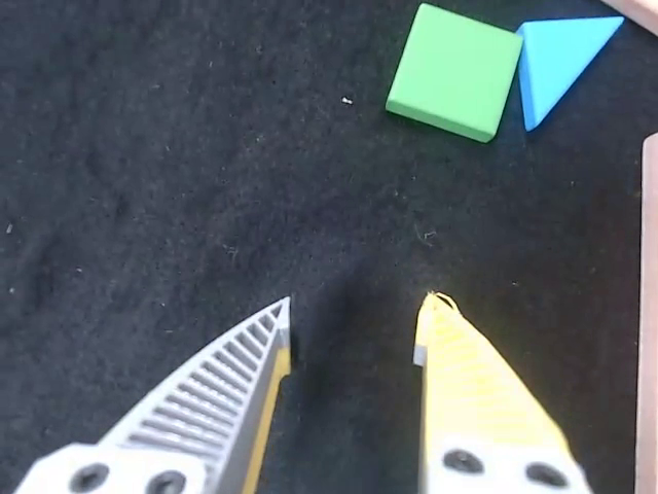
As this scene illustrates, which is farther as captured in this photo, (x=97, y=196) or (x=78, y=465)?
(x=97, y=196)

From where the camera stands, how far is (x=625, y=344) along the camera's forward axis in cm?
14.4

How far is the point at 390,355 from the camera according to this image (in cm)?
14.3

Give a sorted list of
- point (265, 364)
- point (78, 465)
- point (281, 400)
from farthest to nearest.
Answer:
point (281, 400) > point (265, 364) > point (78, 465)

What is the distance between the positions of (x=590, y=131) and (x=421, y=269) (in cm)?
7.1

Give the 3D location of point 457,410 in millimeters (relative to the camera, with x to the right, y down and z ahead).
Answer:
(24, 31, 88)

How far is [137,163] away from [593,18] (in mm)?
158

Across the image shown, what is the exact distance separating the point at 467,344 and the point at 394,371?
4.0cm

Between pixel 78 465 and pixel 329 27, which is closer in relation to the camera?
pixel 78 465

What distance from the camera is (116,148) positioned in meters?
0.15

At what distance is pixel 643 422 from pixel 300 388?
0.10m

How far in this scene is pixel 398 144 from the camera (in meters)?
0.15

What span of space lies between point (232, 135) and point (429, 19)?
7.1 cm

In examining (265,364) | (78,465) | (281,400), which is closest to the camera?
(78,465)

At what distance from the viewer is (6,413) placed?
0.457 ft

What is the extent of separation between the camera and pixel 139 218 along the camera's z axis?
147 millimetres

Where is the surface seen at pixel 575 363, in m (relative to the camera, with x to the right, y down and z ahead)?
(0.076, 0.036, 0.143)

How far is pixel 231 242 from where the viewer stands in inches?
5.75

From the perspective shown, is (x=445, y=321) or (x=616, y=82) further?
(x=616, y=82)

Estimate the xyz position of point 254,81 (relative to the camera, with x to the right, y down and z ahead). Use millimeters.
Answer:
(-24, -54, 152)

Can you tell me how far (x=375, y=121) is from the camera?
0.493ft

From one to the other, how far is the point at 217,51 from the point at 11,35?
6.9 cm

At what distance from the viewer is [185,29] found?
0.15m
